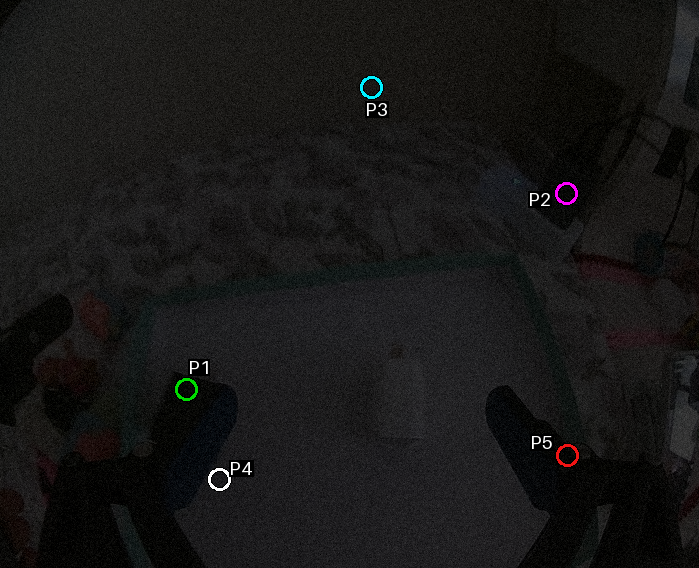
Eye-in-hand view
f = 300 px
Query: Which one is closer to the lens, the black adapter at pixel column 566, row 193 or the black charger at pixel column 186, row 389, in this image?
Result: black charger
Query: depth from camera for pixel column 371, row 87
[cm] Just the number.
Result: 37.9
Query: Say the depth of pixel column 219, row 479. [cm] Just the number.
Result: 15.0
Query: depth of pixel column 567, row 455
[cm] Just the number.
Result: 5.6
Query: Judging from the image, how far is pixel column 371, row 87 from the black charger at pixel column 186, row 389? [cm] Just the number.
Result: 44.1
